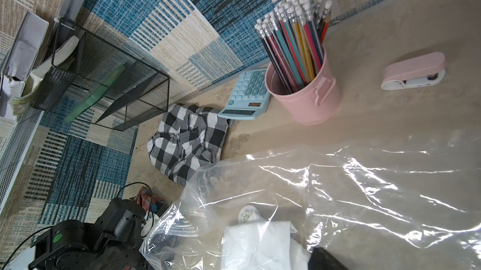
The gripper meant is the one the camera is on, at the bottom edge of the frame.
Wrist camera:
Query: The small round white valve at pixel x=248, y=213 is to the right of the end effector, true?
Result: Yes.
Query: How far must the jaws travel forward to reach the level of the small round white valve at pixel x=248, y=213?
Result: ~0.254 m.
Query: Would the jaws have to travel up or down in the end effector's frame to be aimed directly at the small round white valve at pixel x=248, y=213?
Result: Down.
